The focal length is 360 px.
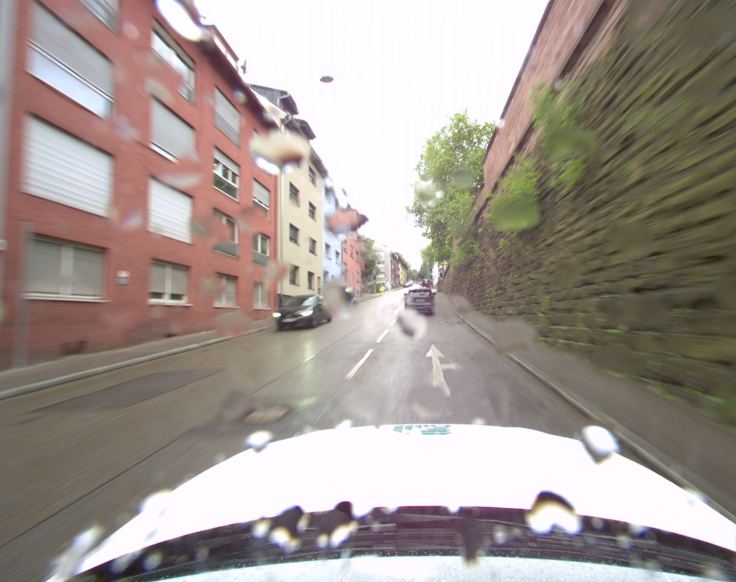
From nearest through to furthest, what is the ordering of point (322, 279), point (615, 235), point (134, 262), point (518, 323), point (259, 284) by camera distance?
point (615, 235) → point (518, 323) → point (134, 262) → point (259, 284) → point (322, 279)

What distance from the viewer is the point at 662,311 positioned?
443cm

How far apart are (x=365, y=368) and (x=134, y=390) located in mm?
3856

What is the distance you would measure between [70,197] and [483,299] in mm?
16063

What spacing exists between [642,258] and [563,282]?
2959 millimetres

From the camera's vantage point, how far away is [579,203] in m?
7.67

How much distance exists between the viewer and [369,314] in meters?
21.9

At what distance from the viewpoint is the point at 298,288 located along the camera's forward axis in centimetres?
2572

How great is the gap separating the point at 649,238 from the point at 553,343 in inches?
145

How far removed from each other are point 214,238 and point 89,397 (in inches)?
433

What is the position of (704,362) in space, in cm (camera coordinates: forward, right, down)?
(355, 384, 81)

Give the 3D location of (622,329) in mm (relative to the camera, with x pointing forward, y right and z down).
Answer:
(5287, 4178, 632)

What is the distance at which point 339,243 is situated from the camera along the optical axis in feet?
127

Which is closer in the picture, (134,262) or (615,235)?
(615,235)

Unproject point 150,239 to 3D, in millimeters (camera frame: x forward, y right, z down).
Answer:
(12801, -6959, -1659)

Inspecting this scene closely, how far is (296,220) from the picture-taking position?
25.9m

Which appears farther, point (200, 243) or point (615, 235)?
point (200, 243)

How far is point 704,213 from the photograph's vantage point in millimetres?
3865

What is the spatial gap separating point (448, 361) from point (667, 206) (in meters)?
4.68

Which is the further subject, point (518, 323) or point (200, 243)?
point (200, 243)

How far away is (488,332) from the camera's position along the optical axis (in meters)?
11.5

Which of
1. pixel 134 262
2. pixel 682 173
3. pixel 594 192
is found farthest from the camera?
pixel 134 262

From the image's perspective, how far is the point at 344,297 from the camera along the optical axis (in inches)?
1614
